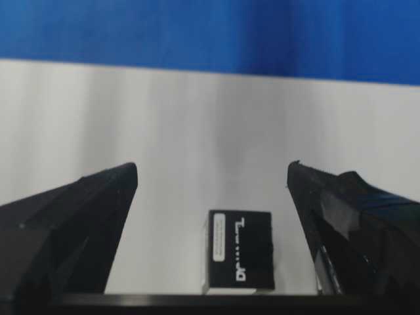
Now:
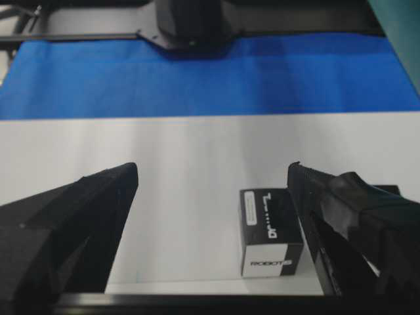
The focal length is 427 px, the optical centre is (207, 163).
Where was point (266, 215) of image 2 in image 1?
[236, 249]
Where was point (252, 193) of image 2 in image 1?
[223, 216]
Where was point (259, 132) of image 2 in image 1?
[241, 100]
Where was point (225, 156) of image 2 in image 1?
[197, 132]
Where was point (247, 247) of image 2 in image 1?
[210, 290]
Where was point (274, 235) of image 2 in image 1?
[243, 278]
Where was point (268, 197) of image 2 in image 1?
[241, 223]
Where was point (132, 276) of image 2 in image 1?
hidden
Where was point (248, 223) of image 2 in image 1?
[214, 258]
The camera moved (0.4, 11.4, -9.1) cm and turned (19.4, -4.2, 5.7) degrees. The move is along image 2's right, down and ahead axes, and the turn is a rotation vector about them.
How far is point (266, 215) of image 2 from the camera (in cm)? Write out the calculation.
Same point in image 1: (236, 249)
Lens distortion: small
Without the rotation = (236, 249) rotated by (-19.4, 4.2, -5.7) degrees = (292, 413)
Shift in y = 413 − 215 = 198 px
Pixels from centre = 413 − 163 = 250 px
Depth = (focal length × move down − pixels from centre × move ahead) ÷ shift = (427 × 11.4 − 250 × (-9.1)) ÷ 198 = (4867.8 − (-2275)) ÷ 198 = 7142.8 ÷ 198 = 36.1 cm
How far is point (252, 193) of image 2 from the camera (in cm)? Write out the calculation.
Same point in image 1: (223, 216)
Lens distortion: small
Without the rotation = (223, 216) rotated by (-19.4, 4.2, -5.7) degrees = (272, 372)
Shift in y = 372 − 193 = 179 px
Pixels from centre = 372 − 163 = 209 px
Depth = (focal length × move down − pixels from centre × move ahead) ÷ shift = (427 × 11.4 − 209 × (-9.1)) ÷ 179 = (4867.8 − (-1901.9)) ÷ 179 = 6769.7 ÷ 179 = 37.8 cm
